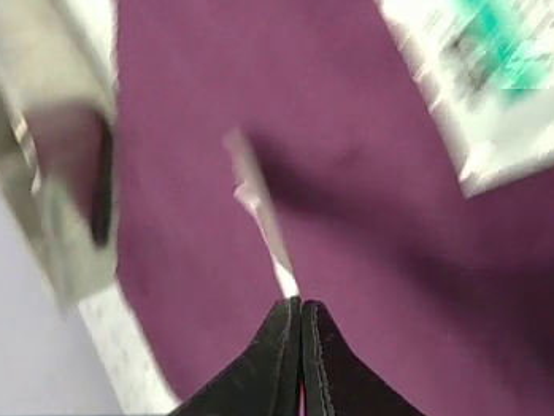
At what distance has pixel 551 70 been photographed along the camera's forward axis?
91 millimetres

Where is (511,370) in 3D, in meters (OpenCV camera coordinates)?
(0.050, 0.035, 0.129)

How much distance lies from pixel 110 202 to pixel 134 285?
5.4 centimetres

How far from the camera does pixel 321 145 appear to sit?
15.8cm

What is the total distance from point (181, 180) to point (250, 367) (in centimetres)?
16.3

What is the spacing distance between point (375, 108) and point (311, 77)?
0.022m

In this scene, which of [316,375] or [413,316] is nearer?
[316,375]

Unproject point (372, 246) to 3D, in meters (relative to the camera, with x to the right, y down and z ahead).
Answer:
(0.024, 0.010, 0.155)

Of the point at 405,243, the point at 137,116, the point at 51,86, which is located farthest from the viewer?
the point at 51,86

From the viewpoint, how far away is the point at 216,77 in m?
0.193

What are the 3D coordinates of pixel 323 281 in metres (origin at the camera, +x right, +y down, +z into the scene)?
(0.013, 0.022, 0.182)

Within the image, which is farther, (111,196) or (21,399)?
(21,399)

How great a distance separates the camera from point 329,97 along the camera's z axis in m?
0.147

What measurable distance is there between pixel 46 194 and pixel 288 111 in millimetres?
185

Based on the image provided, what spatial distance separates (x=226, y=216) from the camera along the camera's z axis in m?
0.232

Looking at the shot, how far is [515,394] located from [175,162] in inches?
6.42

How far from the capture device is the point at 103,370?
0.814m

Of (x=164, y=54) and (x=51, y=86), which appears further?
(x=51, y=86)

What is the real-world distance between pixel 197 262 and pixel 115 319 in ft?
0.988

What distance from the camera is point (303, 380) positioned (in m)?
0.097

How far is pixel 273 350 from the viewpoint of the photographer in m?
0.106

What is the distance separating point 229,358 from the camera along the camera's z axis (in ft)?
0.962

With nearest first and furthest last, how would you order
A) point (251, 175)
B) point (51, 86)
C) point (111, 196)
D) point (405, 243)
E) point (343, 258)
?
1. point (405, 243)
2. point (343, 258)
3. point (251, 175)
4. point (51, 86)
5. point (111, 196)
